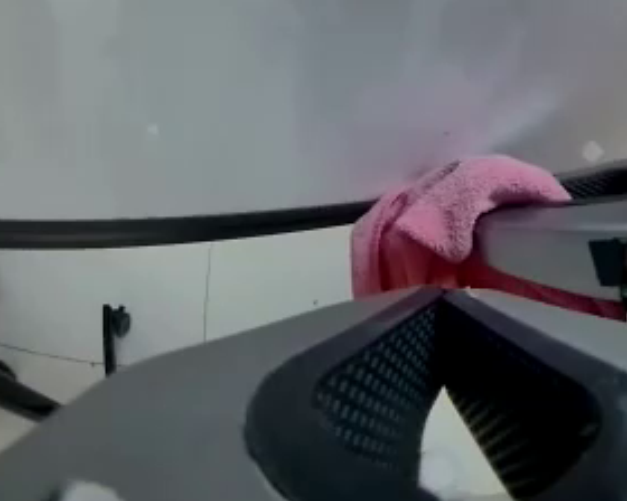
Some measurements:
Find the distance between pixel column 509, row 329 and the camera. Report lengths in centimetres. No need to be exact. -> 8 cm
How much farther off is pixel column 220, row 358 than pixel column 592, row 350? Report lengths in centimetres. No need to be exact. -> 3 cm
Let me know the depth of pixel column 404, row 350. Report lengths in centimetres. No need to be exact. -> 10 cm
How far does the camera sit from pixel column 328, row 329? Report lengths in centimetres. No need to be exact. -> 9 cm
